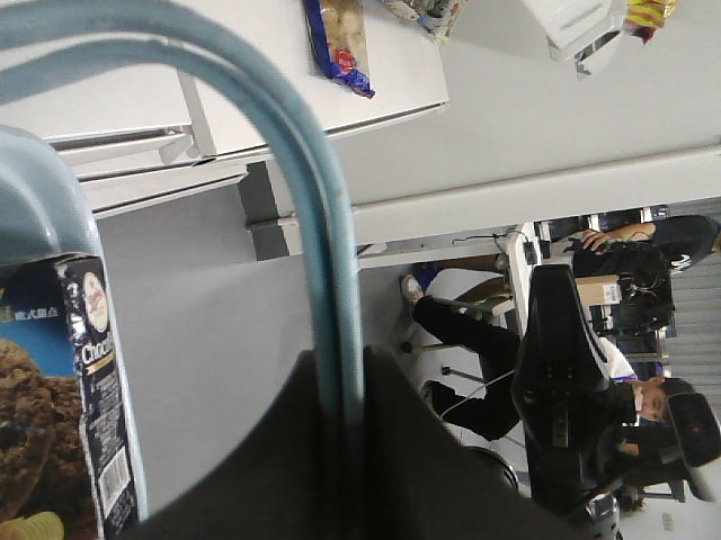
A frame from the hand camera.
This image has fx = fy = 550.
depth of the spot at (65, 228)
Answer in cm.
25.2 cm.
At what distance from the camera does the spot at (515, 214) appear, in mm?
1345 mm.
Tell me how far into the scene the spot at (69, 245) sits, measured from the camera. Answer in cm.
25.3 cm.
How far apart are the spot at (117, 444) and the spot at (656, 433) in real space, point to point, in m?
0.305 m.
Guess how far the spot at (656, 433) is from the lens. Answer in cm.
34.0 cm.
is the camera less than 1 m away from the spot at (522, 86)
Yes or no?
No.
